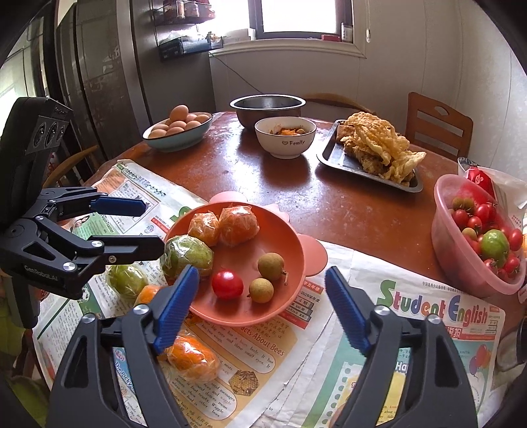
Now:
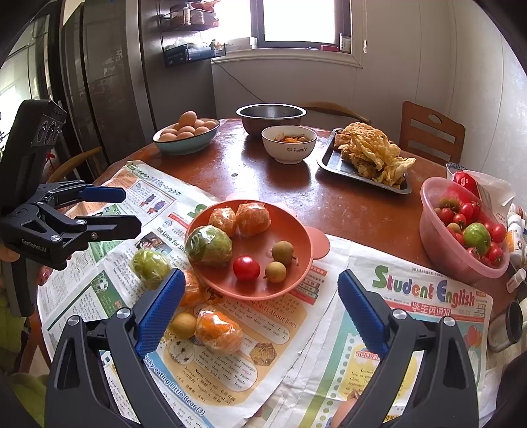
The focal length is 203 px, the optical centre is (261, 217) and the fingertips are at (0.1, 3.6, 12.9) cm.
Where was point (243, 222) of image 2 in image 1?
[226, 229]
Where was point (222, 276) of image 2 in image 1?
[201, 292]
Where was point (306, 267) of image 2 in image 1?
[298, 283]
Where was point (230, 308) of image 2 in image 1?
[209, 329]
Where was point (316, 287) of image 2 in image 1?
[309, 307]
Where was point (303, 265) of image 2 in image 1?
[294, 282]
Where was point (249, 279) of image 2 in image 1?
[230, 298]
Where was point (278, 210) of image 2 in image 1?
[268, 214]
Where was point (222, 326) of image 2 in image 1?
[192, 356]
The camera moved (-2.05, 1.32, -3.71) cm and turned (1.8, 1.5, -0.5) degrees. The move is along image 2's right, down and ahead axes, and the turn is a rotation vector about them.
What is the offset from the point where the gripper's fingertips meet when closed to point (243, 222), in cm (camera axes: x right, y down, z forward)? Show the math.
Same point in image 1: (226, 229)
Lens distortion: small
Without the rotation = (226, 229) rotated by (-1.8, -1.5, 0.5) degrees = (220, 235)
Shift in x = 220 - 243 = -23 px
Pixels from centre = 220 - 261 = -41 px
Depth = (focal length * move right - pixels from centre * move ahead) / shift = (203 * (-2.05) - (-41) * (-3.71)) / (-23) = (-416.15 - 152.11) / (-23) = -568.26 / (-23) = 24.7 cm
Right of the camera = (x - centre x) * depth / focal length = (243 - 261) * 24.7 / 203 = -2.2 cm
Down from the camera = (y - centre y) * depth / focal length = (222 - 217) * 24.7 / 203 = 0.6 cm
From the fingertips = (right, down, depth) - fingertips = (-2.2, 0.6, 24.7) - (0.1, 3.6, 12.9) = (-2.3, -3.0, 11.8) cm
Is that point where the fingertips would close? no
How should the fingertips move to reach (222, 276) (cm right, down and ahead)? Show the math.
Same point in image 1: (201, 292)
Lens distortion: too large to triangulate
Depth by eye ≈ 21.4 cm
Right of the camera ≈ -4.2 cm
Down from the camera ≈ 6.5 cm
From the fingertips = (right, down, depth) - fingertips = (-4.2, 6.5, 21.4) - (0.1, 3.6, 12.9) = (-4.3, 2.9, 8.5) cm
Is that point where the fingertips would close? no
